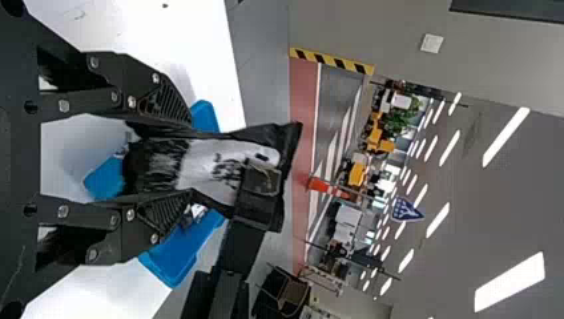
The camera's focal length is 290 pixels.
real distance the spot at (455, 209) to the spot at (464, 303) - 5.8 ft.
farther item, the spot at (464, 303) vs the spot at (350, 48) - The spot at (464, 303).
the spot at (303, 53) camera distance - 8.6 ft.
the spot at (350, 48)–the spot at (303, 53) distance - 1.5 ft.
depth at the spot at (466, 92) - 7.3 ft.
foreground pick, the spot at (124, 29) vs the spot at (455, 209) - The spot at (124, 29).
